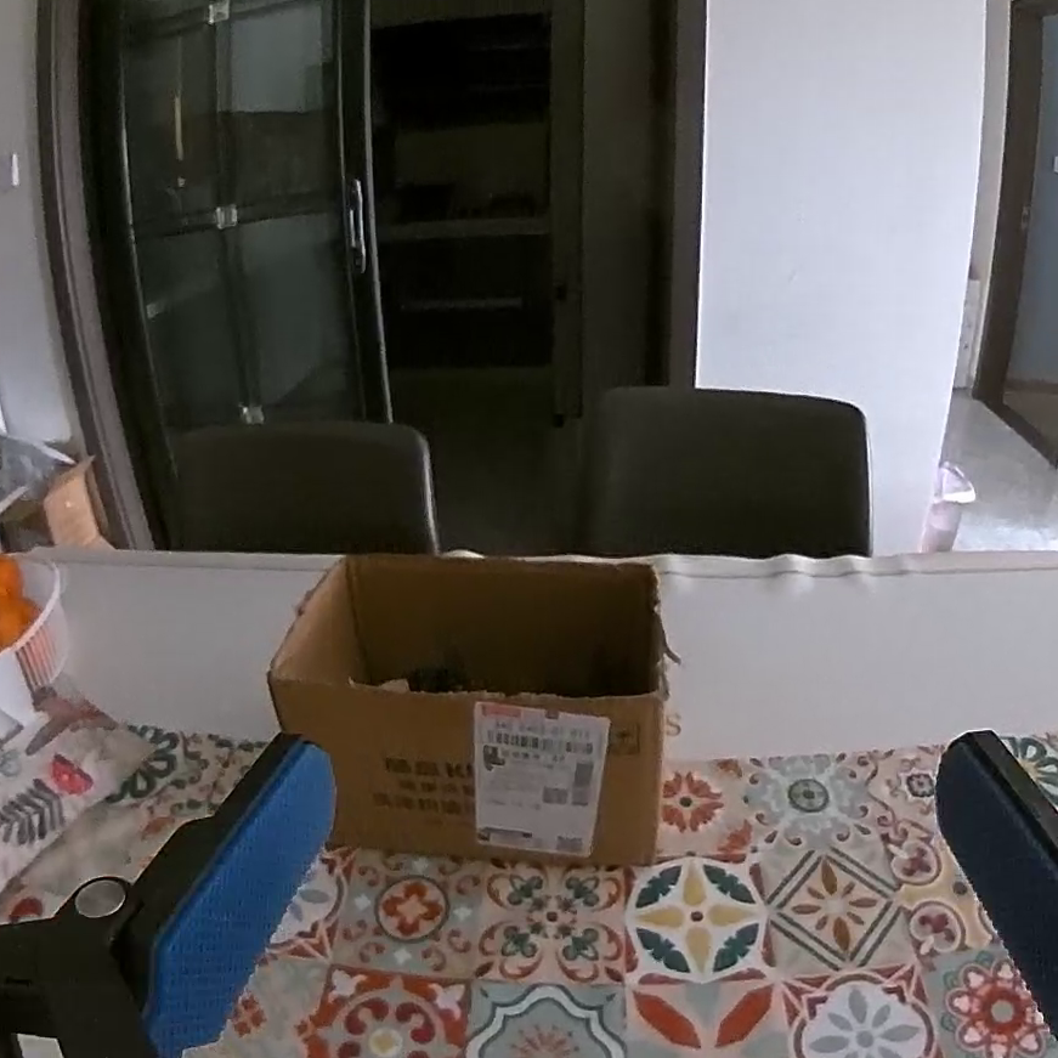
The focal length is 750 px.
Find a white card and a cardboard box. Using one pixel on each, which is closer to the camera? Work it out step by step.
White card: pixel (538, 762), depth ≈ 41.6 cm
Cardboard box: pixel (538, 635), depth ≈ 54.9 cm
Depths: 41.6 < 54.9
Closer to the camera: white card
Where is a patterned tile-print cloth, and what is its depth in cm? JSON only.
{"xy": [808, 959], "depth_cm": 40.3}
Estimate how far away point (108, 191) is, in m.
1.381
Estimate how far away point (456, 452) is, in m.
2.805
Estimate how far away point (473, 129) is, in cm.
292.4
